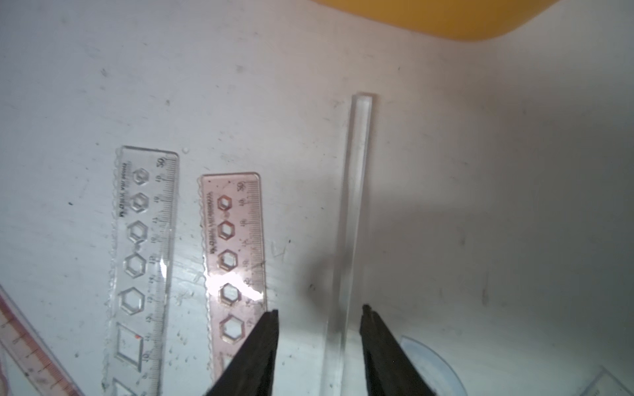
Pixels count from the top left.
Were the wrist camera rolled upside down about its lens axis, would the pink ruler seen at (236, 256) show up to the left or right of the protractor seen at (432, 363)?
right
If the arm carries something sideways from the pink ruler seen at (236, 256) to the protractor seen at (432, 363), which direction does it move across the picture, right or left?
right
